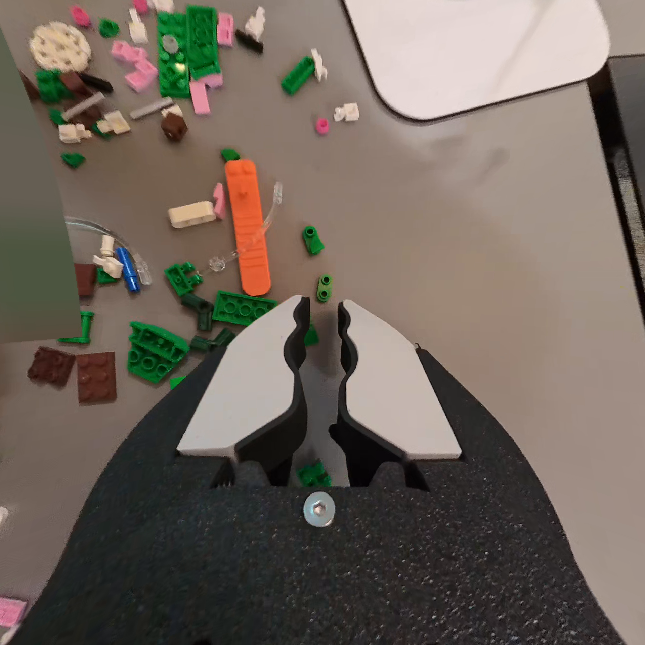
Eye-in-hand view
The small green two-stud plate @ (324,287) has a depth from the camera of fifteen centimetres.
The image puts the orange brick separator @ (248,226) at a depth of fifteen centimetres.
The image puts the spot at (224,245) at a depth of fifteen centimetres.
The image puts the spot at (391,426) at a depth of seven centimetres.
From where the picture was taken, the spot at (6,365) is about fourteen centimetres away.
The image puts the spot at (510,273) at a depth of seventeen centimetres.
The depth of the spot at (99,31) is fifteen centimetres.
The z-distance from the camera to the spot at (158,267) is fifteen centimetres.
